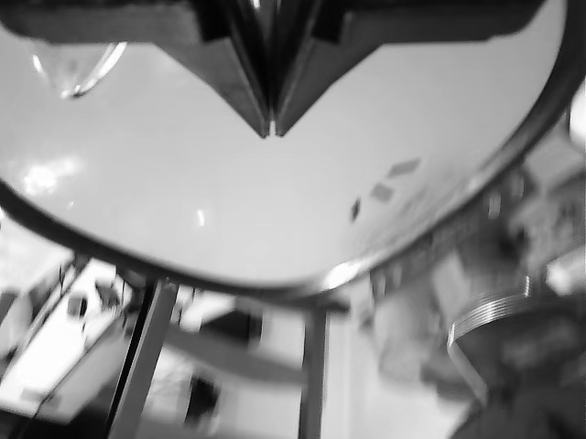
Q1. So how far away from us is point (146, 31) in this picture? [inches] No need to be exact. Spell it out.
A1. Two inches.

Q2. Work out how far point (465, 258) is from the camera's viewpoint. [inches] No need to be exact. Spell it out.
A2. Seventeen inches.

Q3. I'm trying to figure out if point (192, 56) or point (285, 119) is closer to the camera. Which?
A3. Point (192, 56).

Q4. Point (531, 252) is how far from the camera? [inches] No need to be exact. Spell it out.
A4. Fifteen inches.

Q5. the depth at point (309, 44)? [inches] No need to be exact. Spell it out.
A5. Three inches.

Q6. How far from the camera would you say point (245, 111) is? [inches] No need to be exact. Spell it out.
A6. Four inches.

